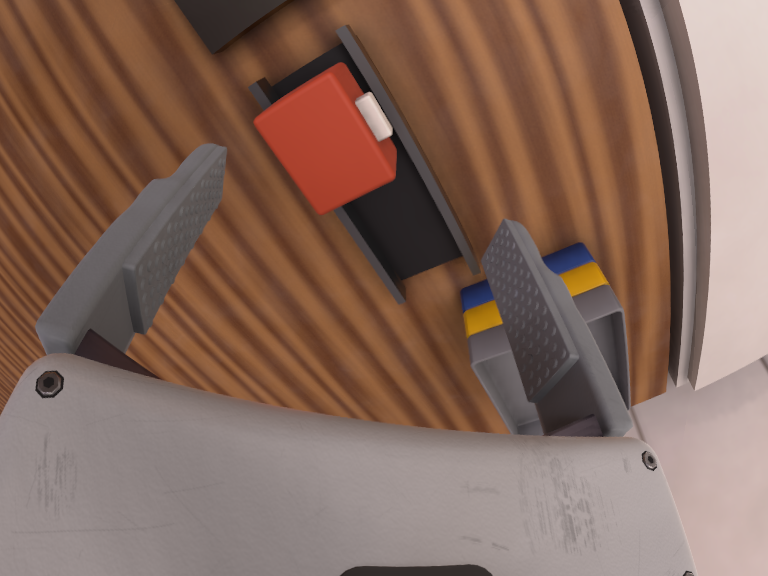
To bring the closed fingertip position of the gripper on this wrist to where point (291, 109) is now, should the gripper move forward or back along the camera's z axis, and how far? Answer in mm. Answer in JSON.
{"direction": "forward", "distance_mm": 72}

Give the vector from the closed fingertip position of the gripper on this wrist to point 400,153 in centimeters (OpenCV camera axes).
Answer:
(2.1, -8.0, 17.1)

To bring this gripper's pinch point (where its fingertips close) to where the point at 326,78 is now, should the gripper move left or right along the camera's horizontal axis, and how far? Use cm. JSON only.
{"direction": "left", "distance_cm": 2.5}

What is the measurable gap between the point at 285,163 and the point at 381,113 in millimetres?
68

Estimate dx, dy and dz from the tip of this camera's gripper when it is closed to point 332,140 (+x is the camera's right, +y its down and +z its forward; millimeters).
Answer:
(-24, -59, 84)

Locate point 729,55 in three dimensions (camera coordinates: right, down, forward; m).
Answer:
(0.288, -0.194, 0.201)

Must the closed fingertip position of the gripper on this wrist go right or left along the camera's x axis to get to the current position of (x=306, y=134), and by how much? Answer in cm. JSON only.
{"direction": "left", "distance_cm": 4.0}

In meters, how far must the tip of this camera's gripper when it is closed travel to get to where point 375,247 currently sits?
0.22

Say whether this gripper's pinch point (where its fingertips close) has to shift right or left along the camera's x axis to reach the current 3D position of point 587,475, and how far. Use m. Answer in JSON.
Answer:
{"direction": "right", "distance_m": 0.039}

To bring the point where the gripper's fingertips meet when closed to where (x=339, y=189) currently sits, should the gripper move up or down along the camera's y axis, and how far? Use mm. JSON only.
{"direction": "up", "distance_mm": 33}

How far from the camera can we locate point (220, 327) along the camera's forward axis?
0.46m

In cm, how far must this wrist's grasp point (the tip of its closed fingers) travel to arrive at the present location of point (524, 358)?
7.7

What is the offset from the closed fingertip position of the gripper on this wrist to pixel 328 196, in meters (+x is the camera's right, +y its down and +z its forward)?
(-0.029, -0.029, 0.109)

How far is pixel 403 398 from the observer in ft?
1.75

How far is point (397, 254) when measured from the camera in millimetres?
377

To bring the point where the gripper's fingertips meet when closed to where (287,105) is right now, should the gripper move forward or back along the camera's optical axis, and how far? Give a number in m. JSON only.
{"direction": "forward", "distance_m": 0.070}

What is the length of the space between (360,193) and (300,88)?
7.7 centimetres

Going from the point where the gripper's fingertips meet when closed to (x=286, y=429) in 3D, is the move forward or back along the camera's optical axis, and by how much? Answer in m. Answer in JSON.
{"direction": "back", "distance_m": 0.098}

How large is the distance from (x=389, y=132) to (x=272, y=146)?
73 mm

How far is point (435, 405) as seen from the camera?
0.54 m
